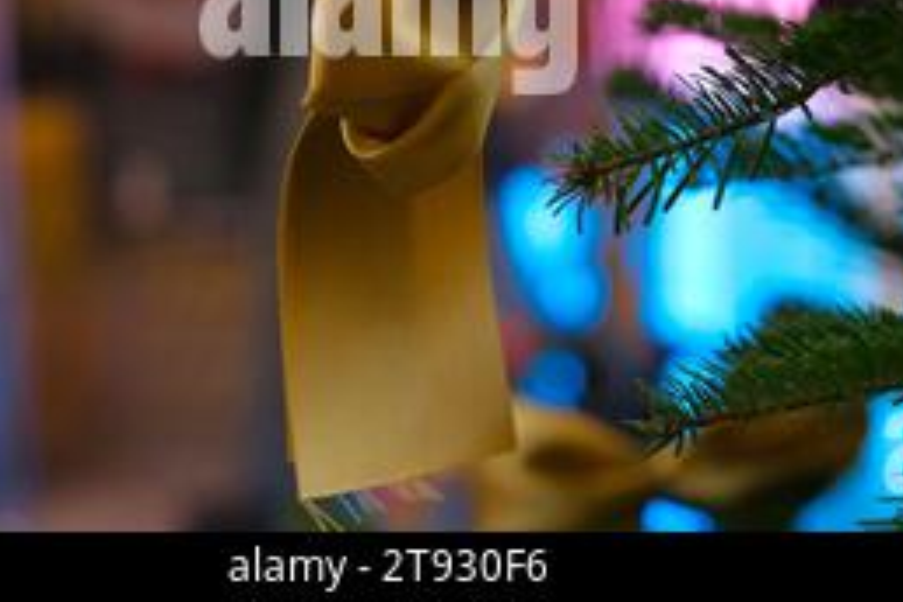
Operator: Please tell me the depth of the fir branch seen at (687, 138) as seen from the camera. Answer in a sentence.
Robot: The fir branch seen at (687, 138) has a depth from the camera of 0.583 meters.
